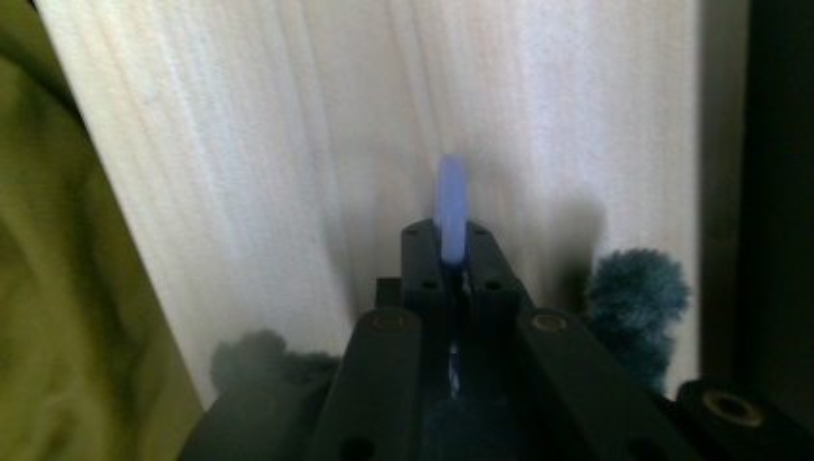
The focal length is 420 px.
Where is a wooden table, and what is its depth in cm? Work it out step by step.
Location: (288, 145)
Edge pixels: (119, 200), (701, 200)
Span in pixels = 701 - 119 = 582 px
Actual span ~ 15.0 cm
Depth = focal length * actual span / span in pixels = 420 * 15.0 / 582 = 10.8 cm
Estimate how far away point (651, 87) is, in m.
0.091
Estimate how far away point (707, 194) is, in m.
0.097
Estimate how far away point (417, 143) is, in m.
0.101
